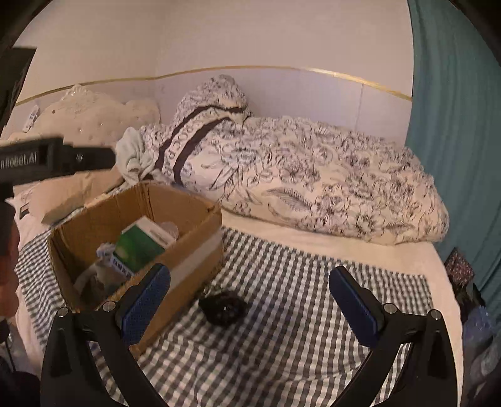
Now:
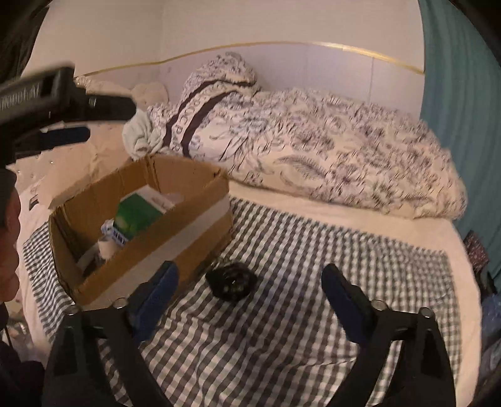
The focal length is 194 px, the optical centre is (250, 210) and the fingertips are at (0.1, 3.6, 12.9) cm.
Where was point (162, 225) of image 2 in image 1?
[163, 259]
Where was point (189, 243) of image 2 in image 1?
[185, 275]
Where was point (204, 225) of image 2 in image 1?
[200, 258]
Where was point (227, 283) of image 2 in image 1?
[219, 310]
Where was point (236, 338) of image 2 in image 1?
[229, 358]
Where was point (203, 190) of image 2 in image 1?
[200, 226]
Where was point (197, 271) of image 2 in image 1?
[191, 299]
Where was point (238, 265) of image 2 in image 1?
[229, 293]
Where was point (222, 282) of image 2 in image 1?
[214, 308]
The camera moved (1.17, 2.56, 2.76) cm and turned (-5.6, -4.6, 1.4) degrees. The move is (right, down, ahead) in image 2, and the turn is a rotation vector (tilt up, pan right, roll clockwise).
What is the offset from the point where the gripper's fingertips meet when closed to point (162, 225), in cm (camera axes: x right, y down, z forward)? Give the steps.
Same point in image 1: (163, 259)
Lens distortion: too large to triangulate
Depth ≈ 20.2 cm
Right of the camera ≈ -9.8 cm
Down from the camera ≈ 1.7 cm
Offset = (right, down, depth) − fingertips = (-9.8, 1.7, 20.2) − (0.1, 3.6, 12.9) = (-9.9, -1.9, 7.3) cm
If I closed now, would that point be between the fingertips? no
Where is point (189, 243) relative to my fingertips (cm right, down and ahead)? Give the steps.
Same point in image 1: (185, 275)
Lens distortion: too large to triangulate
Depth ≈ 25.0 cm
Right of the camera ≈ -8.2 cm
Down from the camera ≈ 4.4 cm
Offset = (right, down, depth) − fingertips = (-8.2, 4.4, 25.0) − (0.1, 3.6, 12.9) = (-8.3, 0.8, 12.1) cm
If I closed now, would that point be between the fingertips? no
